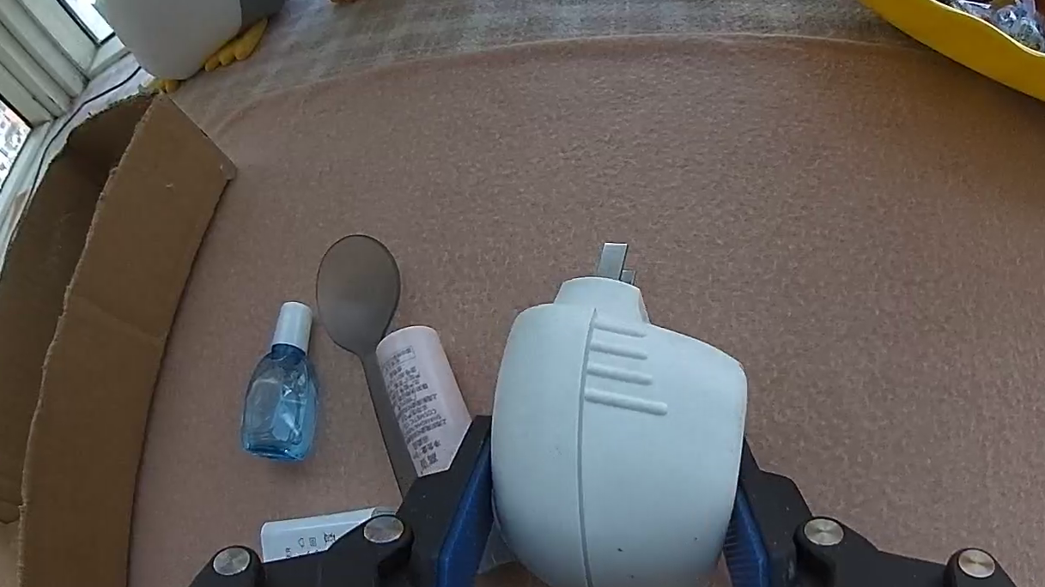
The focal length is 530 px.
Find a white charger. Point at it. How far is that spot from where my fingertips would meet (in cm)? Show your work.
Where the fingertips would meet: at (606, 439), depth ≈ 12.9 cm
White charger: at (616, 433), depth ≈ 9.0 cm
Forward = object depth − fingertip depth = 9.0 − 12.9 = -3.9 cm
Right of the fingertips ≈ 0.1 cm
Down from the fingertips ≈ -1.2 cm
Straight-line distance = √(forward² + right² + down²) = √((-3.9)² + 0.1² + (-1.2)²) = 4.1 cm
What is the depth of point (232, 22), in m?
0.263
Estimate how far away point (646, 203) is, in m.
0.171
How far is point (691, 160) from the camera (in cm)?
17.5
